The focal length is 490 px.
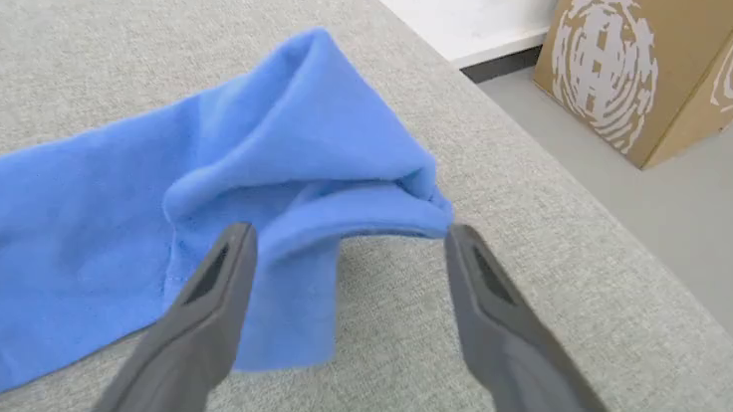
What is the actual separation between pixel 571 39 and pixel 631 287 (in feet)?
2.14

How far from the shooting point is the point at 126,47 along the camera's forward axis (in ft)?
0.89

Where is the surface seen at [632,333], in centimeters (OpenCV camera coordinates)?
(9.8, 4.7, 18.5)

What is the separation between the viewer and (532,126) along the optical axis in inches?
30.19

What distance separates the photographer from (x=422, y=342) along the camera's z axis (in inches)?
6.83

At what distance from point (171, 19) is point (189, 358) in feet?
0.92

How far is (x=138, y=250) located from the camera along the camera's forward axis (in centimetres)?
17.9

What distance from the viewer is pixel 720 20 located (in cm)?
55.2

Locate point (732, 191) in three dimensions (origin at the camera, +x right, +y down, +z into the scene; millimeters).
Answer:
(502, -20, 678)

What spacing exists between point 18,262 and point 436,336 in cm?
14.7

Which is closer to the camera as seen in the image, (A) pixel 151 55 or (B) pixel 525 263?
(B) pixel 525 263

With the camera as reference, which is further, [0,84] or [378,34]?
[378,34]

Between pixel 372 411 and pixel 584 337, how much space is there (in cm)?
8.2

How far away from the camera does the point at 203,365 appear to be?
79 millimetres

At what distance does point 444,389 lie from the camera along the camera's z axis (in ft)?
0.54

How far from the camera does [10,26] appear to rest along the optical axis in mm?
282

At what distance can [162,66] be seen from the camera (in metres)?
0.26

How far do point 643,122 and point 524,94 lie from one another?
0.20m

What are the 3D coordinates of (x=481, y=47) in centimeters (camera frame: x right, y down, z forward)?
(19.1, -26.5, 80.9)

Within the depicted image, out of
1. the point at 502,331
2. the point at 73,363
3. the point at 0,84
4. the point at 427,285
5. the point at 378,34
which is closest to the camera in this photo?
the point at 502,331

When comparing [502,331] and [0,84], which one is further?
[0,84]

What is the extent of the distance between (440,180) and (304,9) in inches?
6.80

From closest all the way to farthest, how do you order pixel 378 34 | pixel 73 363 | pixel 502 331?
pixel 502 331
pixel 73 363
pixel 378 34
